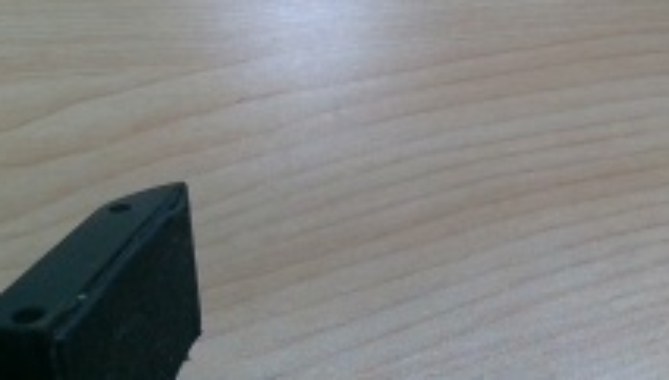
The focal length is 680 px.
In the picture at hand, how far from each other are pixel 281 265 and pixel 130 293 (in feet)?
0.200

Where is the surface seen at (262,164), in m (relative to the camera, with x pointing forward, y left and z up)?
(0.150, 0.015, 0.005)

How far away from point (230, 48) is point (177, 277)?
0.098 meters

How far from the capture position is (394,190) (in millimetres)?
150

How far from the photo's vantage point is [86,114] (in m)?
0.154

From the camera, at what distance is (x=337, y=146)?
0.156 m

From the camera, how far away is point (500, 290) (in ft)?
0.444

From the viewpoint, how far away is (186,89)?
0.163 meters

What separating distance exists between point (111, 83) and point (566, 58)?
0.119 m

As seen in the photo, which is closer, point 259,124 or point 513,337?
point 513,337

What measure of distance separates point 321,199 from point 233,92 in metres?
0.037

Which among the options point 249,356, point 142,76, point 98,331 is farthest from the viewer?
point 142,76

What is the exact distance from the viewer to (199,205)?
5.58 inches

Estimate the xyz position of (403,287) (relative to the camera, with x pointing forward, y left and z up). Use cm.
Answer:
(13.4, -1.4, -1.9)

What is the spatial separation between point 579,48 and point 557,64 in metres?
0.012

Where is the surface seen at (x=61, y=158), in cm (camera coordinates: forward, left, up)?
(14.6, 5.6, 0.6)

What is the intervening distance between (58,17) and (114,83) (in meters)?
0.027

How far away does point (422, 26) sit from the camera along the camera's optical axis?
18.9 cm

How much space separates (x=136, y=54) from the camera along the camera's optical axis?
0.169 meters

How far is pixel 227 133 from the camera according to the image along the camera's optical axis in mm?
155

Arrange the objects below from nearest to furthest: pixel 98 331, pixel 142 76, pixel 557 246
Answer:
pixel 98 331, pixel 557 246, pixel 142 76

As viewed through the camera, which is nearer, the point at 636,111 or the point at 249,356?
the point at 249,356
